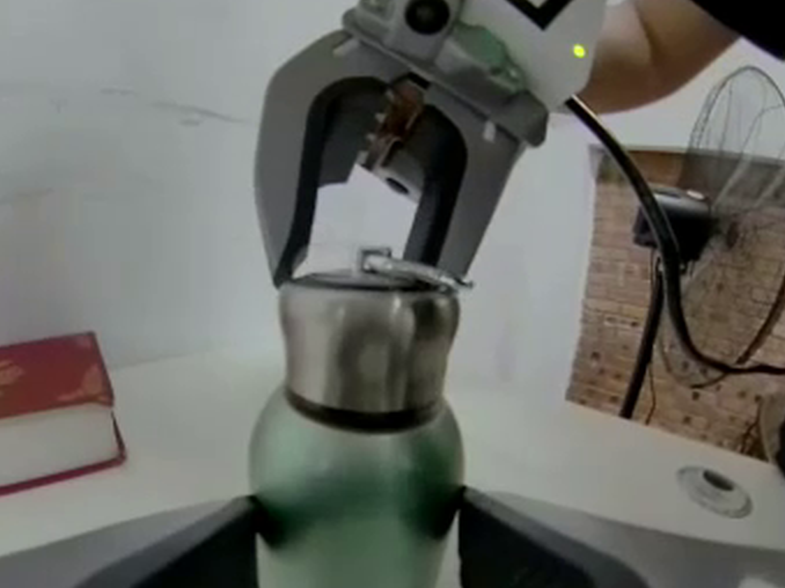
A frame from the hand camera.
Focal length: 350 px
<question>What's the distance to the lid from the camera position? No need to be exact.</question>
<answer>7 centimetres</answer>
<question>How wide is the lid where the fingers would close on it? No need to be exact.</question>
<answer>4 centimetres</answer>
<question>What distance separates the pale green metal bottle from the camera? No need to be exact.</question>
<answer>8 centimetres</answer>
